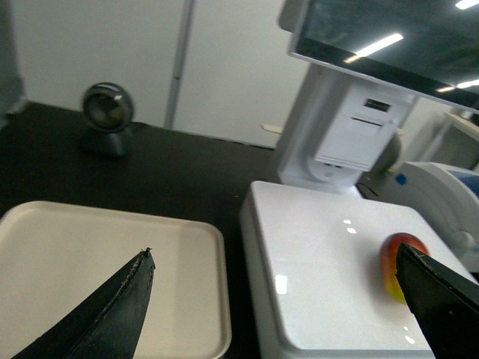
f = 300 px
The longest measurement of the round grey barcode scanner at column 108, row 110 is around 13 centimetres.
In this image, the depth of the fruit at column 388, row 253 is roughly 40 centimetres.
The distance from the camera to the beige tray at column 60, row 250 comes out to 40 centimetres.
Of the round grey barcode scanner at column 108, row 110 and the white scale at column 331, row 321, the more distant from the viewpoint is the round grey barcode scanner.
